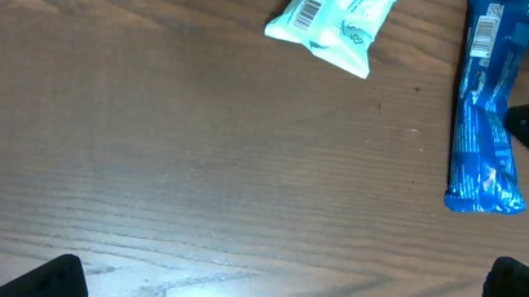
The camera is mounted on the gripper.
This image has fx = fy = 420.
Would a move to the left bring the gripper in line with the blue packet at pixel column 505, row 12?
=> No.
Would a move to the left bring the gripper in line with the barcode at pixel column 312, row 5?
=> No.
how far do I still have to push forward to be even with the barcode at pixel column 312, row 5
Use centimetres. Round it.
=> Roughly 25 centimetres ahead of the tips.
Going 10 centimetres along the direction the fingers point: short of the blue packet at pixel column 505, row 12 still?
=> Yes.
